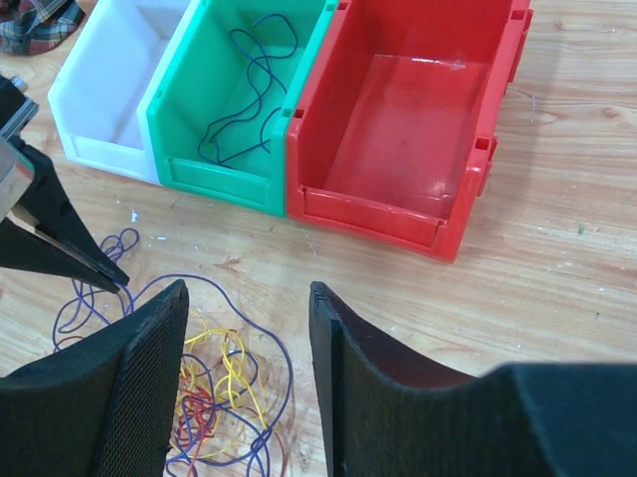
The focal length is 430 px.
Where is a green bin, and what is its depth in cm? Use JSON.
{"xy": [219, 154], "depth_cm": 39.2}
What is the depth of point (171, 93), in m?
0.338
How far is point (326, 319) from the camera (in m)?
0.105
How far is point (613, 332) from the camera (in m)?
0.252
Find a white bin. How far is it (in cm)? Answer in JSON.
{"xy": [107, 79], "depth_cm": 42.5}
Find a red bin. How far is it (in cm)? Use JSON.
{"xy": [392, 139], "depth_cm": 33.8}
